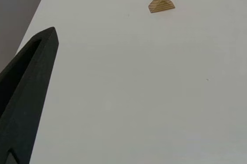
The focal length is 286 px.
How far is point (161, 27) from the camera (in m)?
0.502
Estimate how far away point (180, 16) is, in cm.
52.3
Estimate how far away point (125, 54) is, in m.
0.459
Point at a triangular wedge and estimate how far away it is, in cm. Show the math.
Pixel: (161, 4)
Edge pixels: (148, 5), (171, 0)
Apparent size = √((171 − 148)² + (5 − 0)²) = 24 px
Actual size ≈ 4.4 cm
Depth = focal length × actual size ÷ apparent size = 286 × 4.4 ÷ 24 = 52.4 cm
